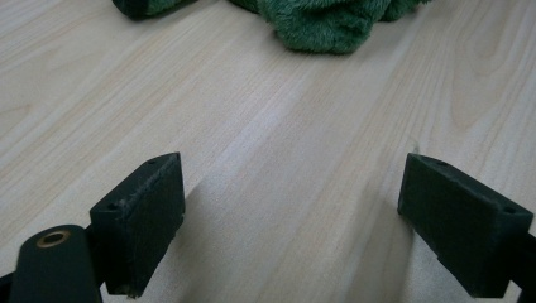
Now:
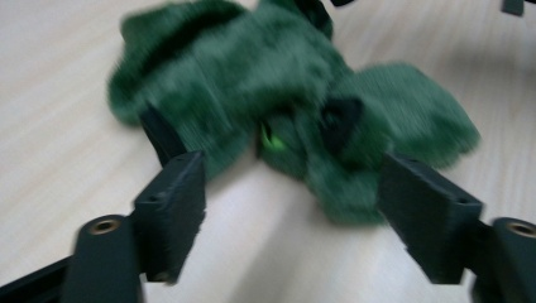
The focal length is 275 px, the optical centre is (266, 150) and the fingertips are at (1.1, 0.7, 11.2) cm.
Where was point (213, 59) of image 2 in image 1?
out of view
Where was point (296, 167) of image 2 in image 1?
[251, 2]
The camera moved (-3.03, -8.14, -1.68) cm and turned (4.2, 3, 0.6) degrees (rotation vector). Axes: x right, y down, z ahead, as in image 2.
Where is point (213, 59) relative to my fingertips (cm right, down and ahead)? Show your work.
In image 1: out of view, so can't triangulate
Estimated depth ~ 16.3 cm
Right of the camera = (x - centre x) * depth / focal length = (213 - 266) * 16.3 / 275 = -3.1 cm
Down from the camera = (y - centre y) * depth / focal length = (59 - 150) * 16.3 / 275 = -5.4 cm
From the fingertips = (right, down, depth) - fingertips = (-3.1, -5.4, 16.3) - (1.1, 0.7, 11.2) = (-4.2, -6.1, 5.1) cm
Between the fingers? no
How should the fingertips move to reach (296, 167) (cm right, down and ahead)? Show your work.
In image 1: (251, 2)
Lens distortion: small
Without the rotation = (251, 2) rotated by (-4.2, -3, -0.6) degrees = (236, 27)
Disparity in y = 27 - 167 = -140 px
Pixels from centre = 27 - 150 = -123 px
Depth = (focal length * move down - pixels from centre * move ahead) / disparity = (275 * (-8.14) - (-123) * (-1.68)) / (-140) = (-2238.5 - 206.64) / (-140) = -2445.14 / (-140) = 17.5 cm
Right of the camera = (x - centre x) * depth / focal length = (296 - 266) * 17.5 / 275 = 1.9 cm
Down from the camera = (y - centre y) * depth / focal length = (167 - 150) * 17.5 / 275 = 1.1 cm
From the fingertips = (right, down, depth) - fingertips = (1.9, 1.1, 17.5) - (1.1, 0.7, 11.2) = (0.8, 0.4, 6.3) cm
Between the fingers? no
